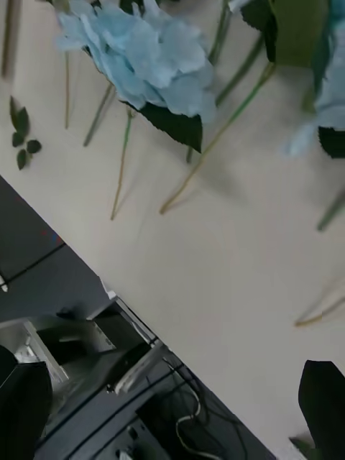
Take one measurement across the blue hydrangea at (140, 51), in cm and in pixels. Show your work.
Real size ≈ 16.7 cm
Edge pixels: (70, 4), (214, 102)
Size in pixels = √((214 - 70)² + (102 - 4)²) = 174 px
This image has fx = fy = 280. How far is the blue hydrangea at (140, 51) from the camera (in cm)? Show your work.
Depth = focal length · real size / size in pixels = 280 · 16.7 / 174 = 26.9 cm
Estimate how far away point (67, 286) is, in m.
2.099
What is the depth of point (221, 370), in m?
0.368
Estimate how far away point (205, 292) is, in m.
0.363
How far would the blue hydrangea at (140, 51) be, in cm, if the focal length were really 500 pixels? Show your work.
Depth = focal length · real size / size in pixels = 500 · 16.7 / 174 = 48.0 cm
